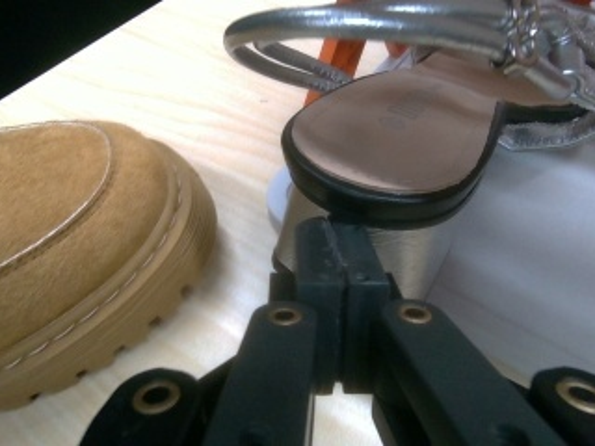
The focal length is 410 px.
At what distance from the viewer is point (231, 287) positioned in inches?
7.01

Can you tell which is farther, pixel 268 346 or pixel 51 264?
pixel 51 264

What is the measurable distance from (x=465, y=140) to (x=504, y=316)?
0.078 m

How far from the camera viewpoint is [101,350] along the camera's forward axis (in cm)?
14.9

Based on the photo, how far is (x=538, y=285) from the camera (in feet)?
0.530

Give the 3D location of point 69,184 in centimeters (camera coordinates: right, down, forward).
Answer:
(-7.7, -1.3, 13.5)

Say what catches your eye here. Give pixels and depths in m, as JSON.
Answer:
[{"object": "silver sandal", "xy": [417, 119], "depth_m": 0.127}]

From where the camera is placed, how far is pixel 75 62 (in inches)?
11.39

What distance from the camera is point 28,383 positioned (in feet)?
0.460

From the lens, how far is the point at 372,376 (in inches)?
3.03

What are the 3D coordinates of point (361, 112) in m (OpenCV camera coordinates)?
(0.021, -0.036, 0.131)

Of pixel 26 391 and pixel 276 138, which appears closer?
pixel 26 391

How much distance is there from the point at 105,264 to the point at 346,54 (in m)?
0.138

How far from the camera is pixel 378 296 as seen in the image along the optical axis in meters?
0.077

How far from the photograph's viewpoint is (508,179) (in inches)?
7.68

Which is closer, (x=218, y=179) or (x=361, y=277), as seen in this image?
(x=361, y=277)

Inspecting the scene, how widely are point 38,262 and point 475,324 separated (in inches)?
6.03
